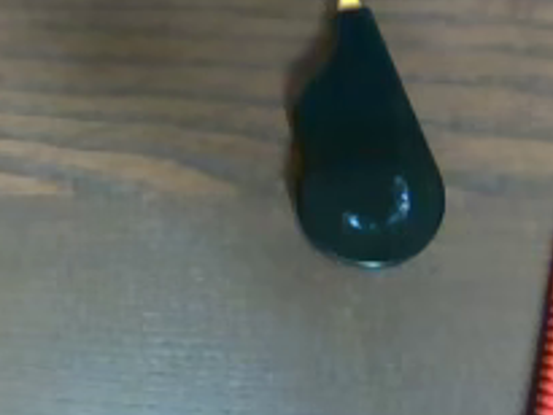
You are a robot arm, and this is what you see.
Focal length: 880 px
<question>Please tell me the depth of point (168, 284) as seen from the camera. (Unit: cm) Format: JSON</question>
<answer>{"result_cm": 30.7}</answer>
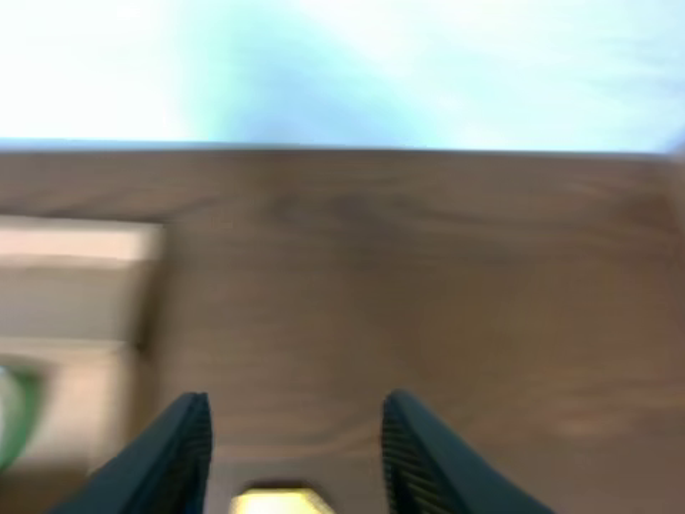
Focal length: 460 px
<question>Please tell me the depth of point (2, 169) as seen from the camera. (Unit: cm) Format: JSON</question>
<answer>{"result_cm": 47.6}</answer>
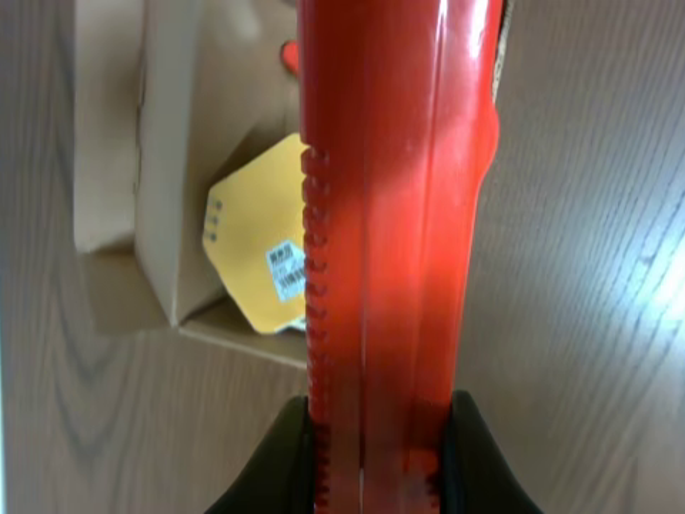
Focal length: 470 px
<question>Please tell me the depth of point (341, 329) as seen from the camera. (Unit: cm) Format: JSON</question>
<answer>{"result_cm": 7.4}</answer>
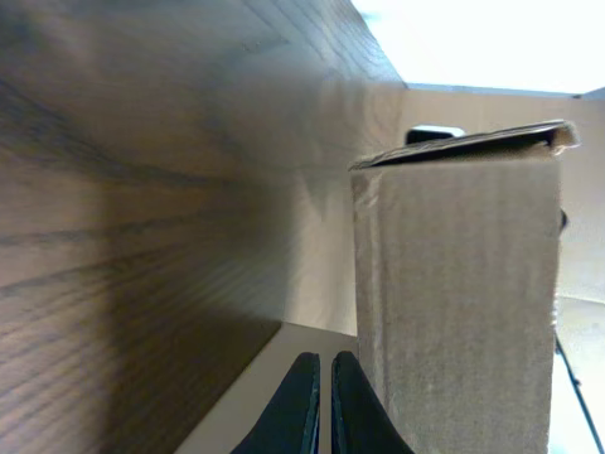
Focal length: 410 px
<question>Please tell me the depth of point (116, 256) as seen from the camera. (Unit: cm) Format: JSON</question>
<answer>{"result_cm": 13.6}</answer>
